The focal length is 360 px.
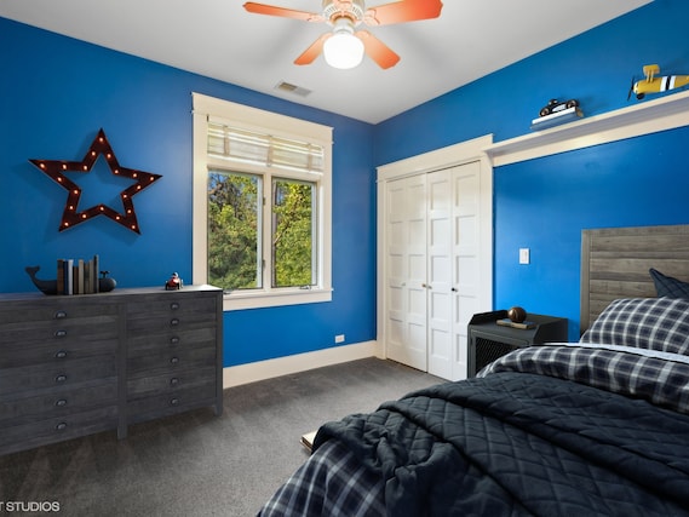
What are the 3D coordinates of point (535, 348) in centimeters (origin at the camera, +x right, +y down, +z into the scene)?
(87, 41, 165)

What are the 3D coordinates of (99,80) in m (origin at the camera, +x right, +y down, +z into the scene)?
(-1.82, -1.32, 2.72)

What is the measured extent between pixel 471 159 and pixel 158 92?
270 cm

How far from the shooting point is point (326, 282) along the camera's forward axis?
12.8 ft

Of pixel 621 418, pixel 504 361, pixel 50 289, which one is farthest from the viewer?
pixel 50 289

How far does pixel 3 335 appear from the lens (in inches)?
80.1

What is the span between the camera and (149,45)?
8.91ft

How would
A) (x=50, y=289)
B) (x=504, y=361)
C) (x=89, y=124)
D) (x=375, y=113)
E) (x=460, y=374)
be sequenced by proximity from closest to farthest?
(x=504, y=361), (x=50, y=289), (x=89, y=124), (x=460, y=374), (x=375, y=113)

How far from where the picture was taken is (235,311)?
10.9ft

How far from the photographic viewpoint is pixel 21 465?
208 centimetres

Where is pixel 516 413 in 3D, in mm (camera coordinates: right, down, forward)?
(519, 468, 1095)

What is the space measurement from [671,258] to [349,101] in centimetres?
289

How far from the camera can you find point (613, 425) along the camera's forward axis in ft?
3.38

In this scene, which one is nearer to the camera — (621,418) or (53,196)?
(621,418)

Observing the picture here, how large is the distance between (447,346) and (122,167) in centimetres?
318

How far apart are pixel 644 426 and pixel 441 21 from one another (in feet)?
8.10

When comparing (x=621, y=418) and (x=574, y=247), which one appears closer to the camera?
(x=621, y=418)

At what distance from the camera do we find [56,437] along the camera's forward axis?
2165 millimetres

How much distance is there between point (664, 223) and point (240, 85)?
3382 millimetres

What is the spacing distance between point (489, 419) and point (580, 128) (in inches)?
89.7

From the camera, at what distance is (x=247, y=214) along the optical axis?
11.5ft

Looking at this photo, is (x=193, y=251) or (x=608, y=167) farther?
(x=193, y=251)

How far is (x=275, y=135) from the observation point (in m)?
3.54
